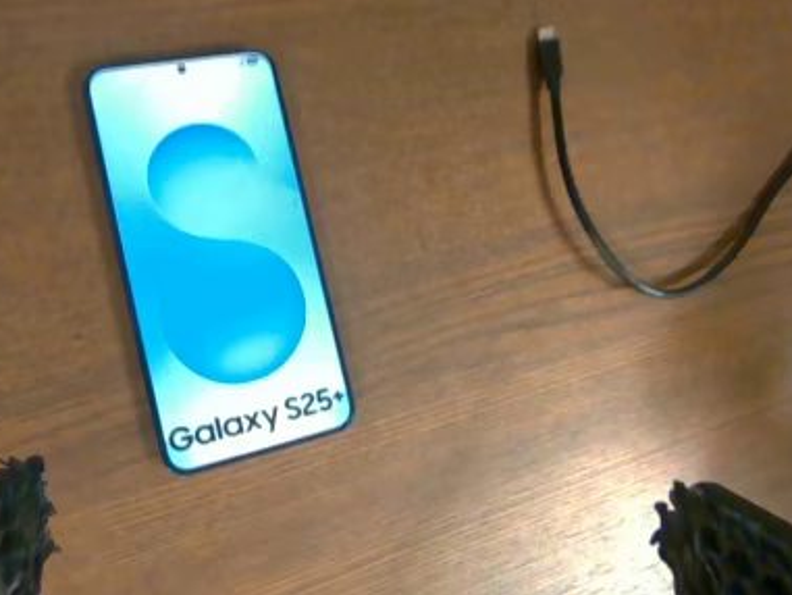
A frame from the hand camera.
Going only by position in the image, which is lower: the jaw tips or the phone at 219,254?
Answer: the jaw tips
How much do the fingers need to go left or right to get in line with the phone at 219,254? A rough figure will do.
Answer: left: 6 cm
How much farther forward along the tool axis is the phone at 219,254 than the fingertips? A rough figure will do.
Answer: 17 cm
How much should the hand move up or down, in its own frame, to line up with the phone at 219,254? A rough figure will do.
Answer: down: 4 cm
